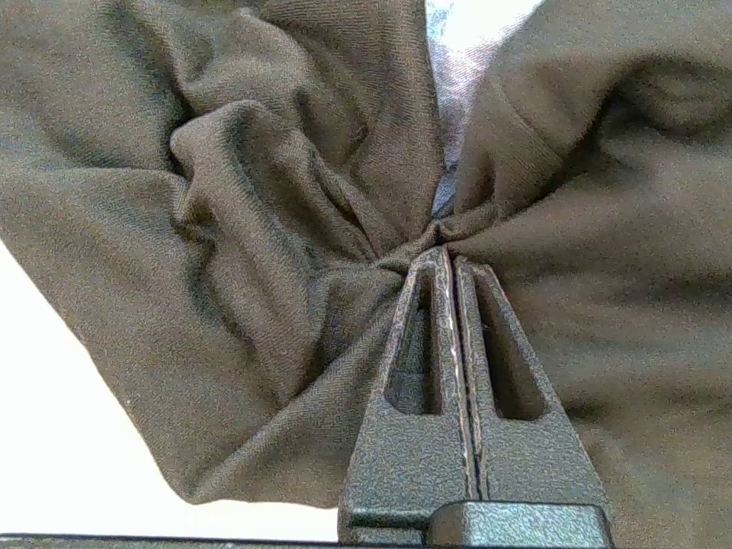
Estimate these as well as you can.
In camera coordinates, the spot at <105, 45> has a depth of 13.6 cm.
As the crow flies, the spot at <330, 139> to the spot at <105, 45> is 6.3 cm.
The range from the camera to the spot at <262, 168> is 13.5 cm.
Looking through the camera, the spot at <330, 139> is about 14.1 cm away.
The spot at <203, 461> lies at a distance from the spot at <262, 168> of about 7.7 cm.
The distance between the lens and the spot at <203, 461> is 12.9 cm.
